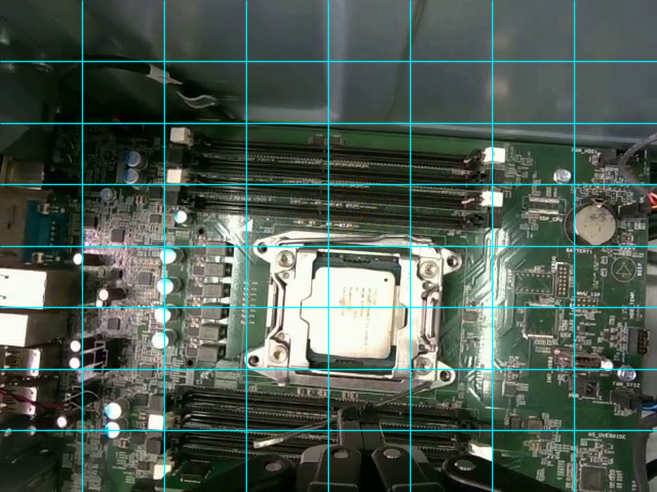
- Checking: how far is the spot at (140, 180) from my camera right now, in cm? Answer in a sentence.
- The depth is 20.2 cm.
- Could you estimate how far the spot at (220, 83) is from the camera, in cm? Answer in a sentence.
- That's 17.6 cm.
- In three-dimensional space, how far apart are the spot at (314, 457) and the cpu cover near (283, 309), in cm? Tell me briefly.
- Around 9.7 cm, point to point.
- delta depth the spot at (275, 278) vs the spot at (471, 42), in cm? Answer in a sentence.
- It's 7.1 cm deeper.
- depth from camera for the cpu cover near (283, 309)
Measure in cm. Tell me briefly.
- 19.8 cm from the camera.
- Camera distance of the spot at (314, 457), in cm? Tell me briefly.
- Depth: 10.6 cm.
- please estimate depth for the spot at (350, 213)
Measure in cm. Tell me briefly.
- 20.2 cm, roughly.
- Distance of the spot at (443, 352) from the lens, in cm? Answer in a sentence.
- The depth is 19.9 cm.
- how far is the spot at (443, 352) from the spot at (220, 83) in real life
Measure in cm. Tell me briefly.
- Just about 16.2 cm.
